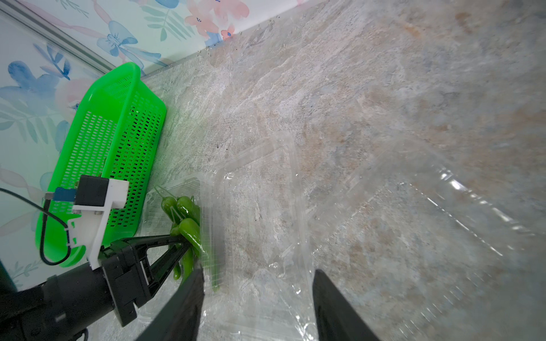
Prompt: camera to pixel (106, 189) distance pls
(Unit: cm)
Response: 21.8

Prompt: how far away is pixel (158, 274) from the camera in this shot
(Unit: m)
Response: 0.236

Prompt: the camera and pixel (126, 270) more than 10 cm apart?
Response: Yep.

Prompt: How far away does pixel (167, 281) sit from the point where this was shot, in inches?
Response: 12.6

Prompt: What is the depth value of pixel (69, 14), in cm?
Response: 45.1

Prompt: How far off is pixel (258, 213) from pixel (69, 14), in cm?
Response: 62.8

